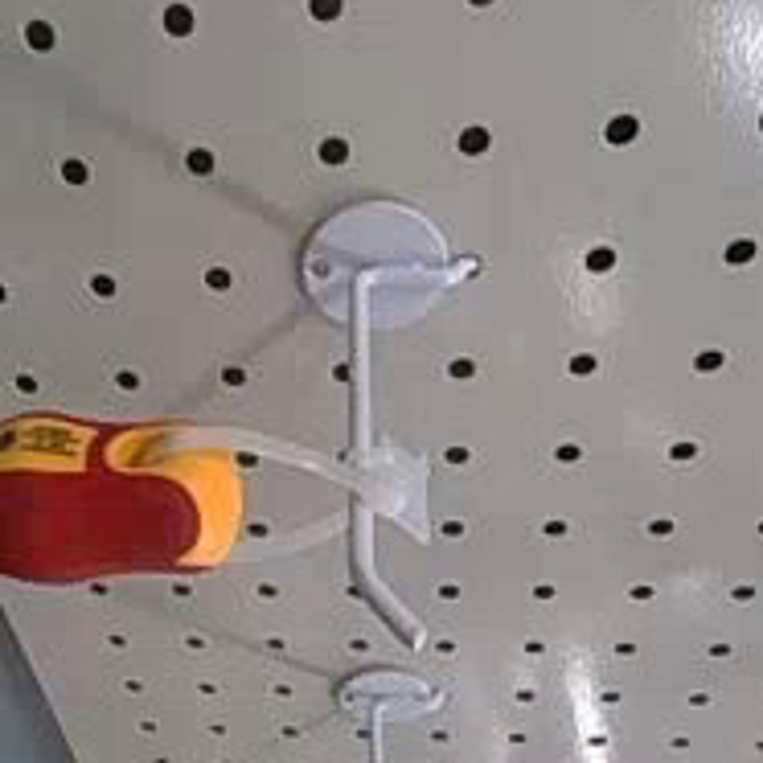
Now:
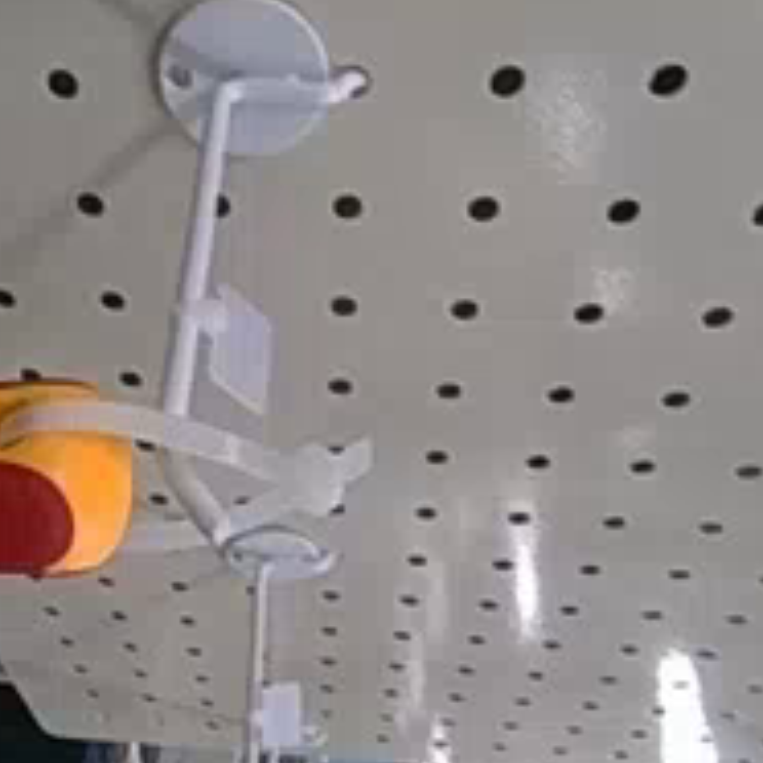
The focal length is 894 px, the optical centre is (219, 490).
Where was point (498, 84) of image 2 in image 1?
[592, 262]
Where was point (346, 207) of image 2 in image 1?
[460, 368]
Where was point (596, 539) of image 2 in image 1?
[703, 667]
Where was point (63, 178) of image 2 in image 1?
[211, 355]
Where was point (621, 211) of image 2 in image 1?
[707, 360]
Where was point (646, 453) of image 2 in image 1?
[745, 579]
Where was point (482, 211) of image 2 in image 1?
[581, 366]
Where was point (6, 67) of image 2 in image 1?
[171, 268]
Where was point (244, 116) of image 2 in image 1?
[378, 298]
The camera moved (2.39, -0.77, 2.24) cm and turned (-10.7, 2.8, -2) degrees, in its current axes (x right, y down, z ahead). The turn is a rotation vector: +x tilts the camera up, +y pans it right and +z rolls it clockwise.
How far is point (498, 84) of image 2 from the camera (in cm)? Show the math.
Same point in image 1: (592, 262)
Lens distortion: small
With the camera's turn undone = (592, 262) rotated by (10.7, -2.8, 2) degrees = (575, 93)
Shift in x = 575 - 498 = 77 px
Pixels from centre = 575 - 219 = 356 px
Depth = (focal length * move right - pixels from centre * move ahead) / shift = (894 * 2.39 - 356 * 2.24) / 77 = (2136.66 - 797.44) / 77 = 1339.22 / 77 = 17.4 cm
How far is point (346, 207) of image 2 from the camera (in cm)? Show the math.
Same point in image 1: (460, 368)
Lens distortion: small
With the camera's turn undone = (460, 368) rotated by (10.7, -2.8, 2) degrees = (430, 202)
Shift in x = 430 - 346 = 84 px
Pixels from centre = 430 - 219 = 211 px
Depth = (focal length * move right - pixels from centre * move ahead) / shift = (894 * 2.39 - 211 * 2.24) / 84 = (2136.66 - 472.64) / 84 = 1664.02 / 84 = 19.8 cm
